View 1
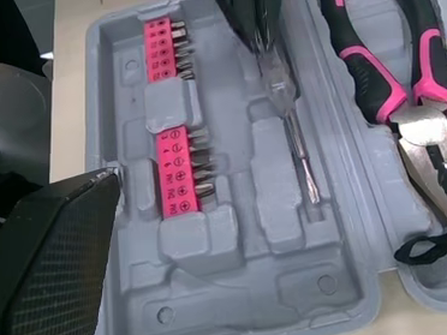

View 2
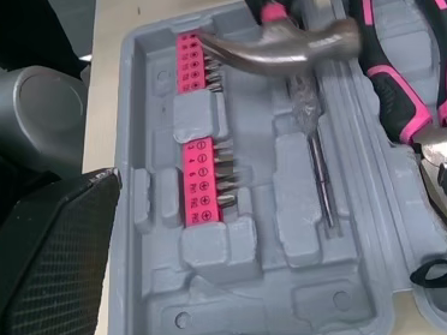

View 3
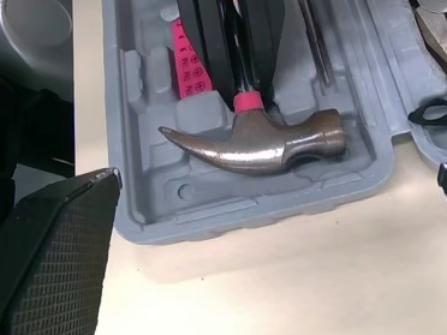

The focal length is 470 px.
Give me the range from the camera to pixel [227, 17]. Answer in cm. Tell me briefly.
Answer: The camera's distance to pixel [227, 17] comes out to 18.7 cm.
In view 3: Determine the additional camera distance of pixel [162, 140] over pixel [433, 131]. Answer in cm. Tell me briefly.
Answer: The extra depth of pixel [162, 140] over pixel [433, 131] is 3.3 cm.
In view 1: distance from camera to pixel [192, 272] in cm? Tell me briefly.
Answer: Along the camera's viewing axis, pixel [192, 272] is 20.9 cm out.
